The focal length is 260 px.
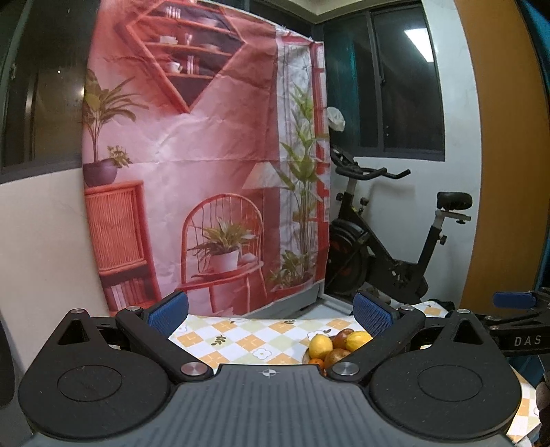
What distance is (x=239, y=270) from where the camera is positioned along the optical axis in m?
1.159

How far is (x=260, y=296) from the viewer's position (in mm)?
1278

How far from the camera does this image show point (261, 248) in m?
1.231

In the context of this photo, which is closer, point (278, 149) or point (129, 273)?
point (129, 273)

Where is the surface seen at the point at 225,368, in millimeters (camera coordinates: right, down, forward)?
(-12, 36, 62)

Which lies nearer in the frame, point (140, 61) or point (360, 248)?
point (140, 61)

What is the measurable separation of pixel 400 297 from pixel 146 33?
5.882 ft

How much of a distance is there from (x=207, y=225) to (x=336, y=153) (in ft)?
3.045

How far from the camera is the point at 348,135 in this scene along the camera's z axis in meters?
1.854

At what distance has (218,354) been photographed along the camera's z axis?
55.9 cm

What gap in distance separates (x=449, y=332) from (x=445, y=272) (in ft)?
5.453

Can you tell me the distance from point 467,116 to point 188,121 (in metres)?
1.486

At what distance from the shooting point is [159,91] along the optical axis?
76.7 cm

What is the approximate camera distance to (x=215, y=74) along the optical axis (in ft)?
2.899

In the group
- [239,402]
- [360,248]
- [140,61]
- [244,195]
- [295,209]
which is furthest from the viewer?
[360,248]

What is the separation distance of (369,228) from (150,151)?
4.042 feet

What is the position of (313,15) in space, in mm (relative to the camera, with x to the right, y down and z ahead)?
(367, -1822, 1561)

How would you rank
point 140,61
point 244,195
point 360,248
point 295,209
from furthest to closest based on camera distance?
point 360,248 → point 295,209 → point 244,195 → point 140,61

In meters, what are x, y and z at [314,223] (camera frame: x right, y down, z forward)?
(0.251, -0.056, 1.442)

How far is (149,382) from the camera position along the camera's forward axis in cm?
5.1

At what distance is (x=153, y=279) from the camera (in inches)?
35.09

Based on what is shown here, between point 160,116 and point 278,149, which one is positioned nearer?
point 160,116

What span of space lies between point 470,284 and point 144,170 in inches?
51.30
